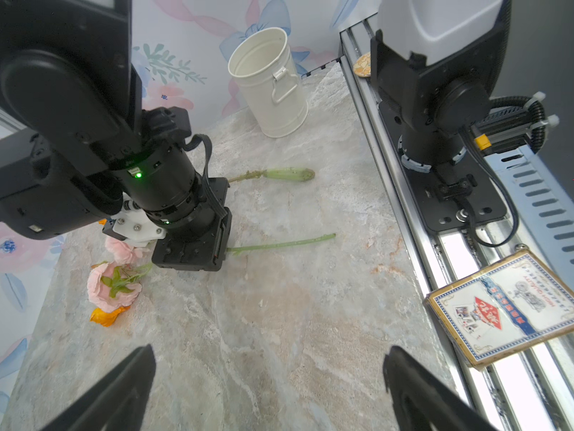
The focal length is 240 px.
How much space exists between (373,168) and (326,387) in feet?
0.827

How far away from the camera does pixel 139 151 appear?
6.36 inches

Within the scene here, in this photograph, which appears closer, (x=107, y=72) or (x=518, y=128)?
(x=107, y=72)

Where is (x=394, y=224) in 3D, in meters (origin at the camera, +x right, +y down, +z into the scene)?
(0.126, 0.011, 0.296)

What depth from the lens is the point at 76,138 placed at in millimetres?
123

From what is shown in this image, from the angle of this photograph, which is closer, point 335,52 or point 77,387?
point 77,387

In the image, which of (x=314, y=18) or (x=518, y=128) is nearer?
(x=518, y=128)

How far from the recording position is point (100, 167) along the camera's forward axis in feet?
0.475

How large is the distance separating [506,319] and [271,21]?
20.45 inches

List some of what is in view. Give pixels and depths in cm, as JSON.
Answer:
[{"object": "card box", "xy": [511, 305], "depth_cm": 21.3}]

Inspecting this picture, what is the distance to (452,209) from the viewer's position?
274mm

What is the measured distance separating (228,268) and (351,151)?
24.0cm

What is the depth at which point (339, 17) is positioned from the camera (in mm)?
462

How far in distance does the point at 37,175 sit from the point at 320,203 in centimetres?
28.5

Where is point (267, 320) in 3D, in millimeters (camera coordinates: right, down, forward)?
(-26, 123, 298)

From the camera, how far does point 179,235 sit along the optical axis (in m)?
0.238

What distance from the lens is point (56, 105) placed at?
0.359 ft

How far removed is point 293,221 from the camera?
34.5 cm
